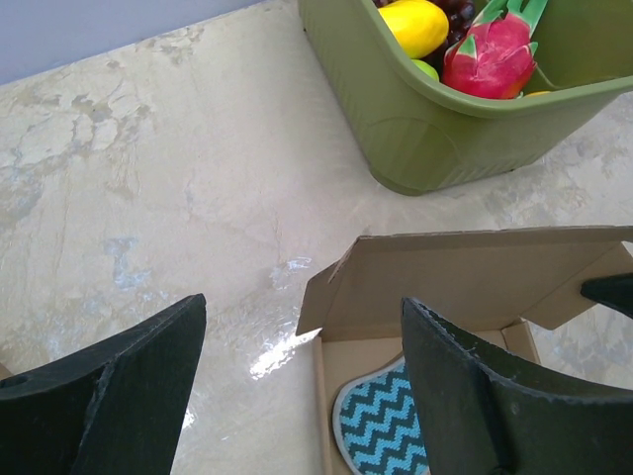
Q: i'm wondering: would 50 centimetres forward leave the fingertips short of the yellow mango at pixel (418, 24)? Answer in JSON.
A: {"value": false}
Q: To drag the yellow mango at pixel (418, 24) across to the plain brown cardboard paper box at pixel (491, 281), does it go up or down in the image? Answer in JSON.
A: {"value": "down"}
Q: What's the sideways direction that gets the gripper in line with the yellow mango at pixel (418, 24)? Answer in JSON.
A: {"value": "right"}
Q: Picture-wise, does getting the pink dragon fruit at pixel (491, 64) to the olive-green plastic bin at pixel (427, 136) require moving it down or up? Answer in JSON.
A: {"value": "down"}
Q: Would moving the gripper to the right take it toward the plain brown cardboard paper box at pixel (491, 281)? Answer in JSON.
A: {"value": true}
